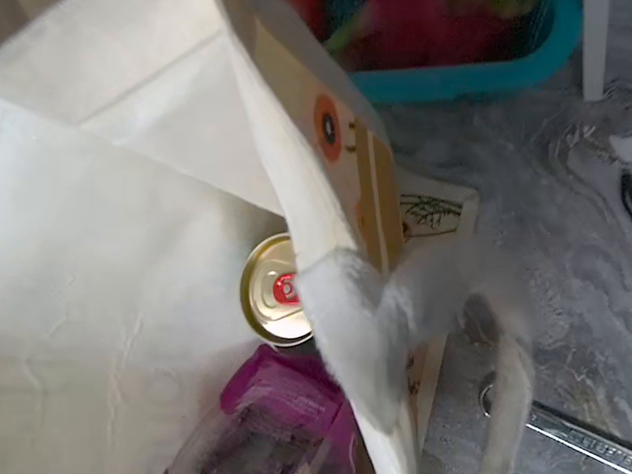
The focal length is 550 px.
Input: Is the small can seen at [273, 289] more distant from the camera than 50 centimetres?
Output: no
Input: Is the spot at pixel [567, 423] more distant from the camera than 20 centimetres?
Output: yes
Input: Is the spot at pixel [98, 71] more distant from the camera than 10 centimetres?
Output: yes
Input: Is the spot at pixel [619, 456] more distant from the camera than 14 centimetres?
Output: yes
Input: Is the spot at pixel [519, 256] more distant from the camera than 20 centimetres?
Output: yes
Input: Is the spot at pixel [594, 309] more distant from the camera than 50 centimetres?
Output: no
